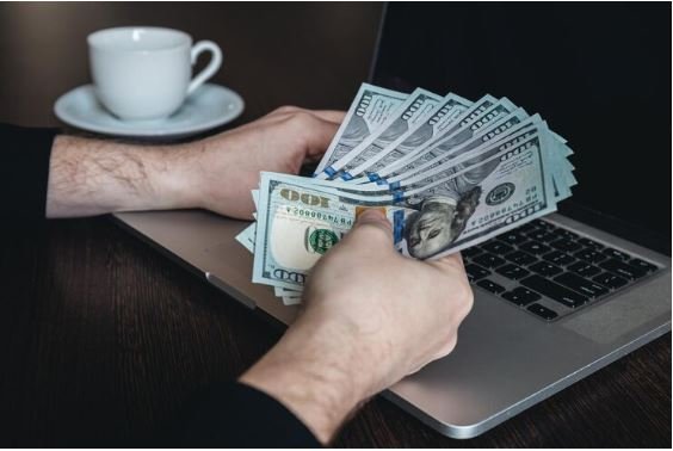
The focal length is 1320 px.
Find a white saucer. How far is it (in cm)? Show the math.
Position in the image: (171, 127)
Endpoints: (56, 115), (242, 110)
Size in pixels = sqrt((242 - 56)^2 + (115 - 110)^2) = 186 px
Actual size: about 14.2 cm
Distance = focal length * actual size / size in pixels = 1320 * 14.2 / 186 = 100.8 cm
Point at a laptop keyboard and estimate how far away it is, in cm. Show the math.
Position in the image: (550, 270)
Endpoints: (467, 265), (658, 270)
Size in pixels = sqrt((658 - 467)^2 + (270 - 265)^2) = 191 px
Actual size: about 11.0 cm
Distance = focal length * actual size / size in pixels = 1320 * 11.0 / 191 = 76.0 cm
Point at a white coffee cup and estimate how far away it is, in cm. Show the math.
Position in the image: (147, 69)
Endpoints: (91, 73), (221, 63)
Size in pixels = sqrt((221 - 91)^2 + (73 - 63)^2) = 130 px
Actual size: about 9.7 cm
Distance = focal length * actual size / size in pixels = 1320 * 9.7 / 130 = 98.5 cm
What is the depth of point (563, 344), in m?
0.686
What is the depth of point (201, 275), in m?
0.755
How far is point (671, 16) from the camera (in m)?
0.803
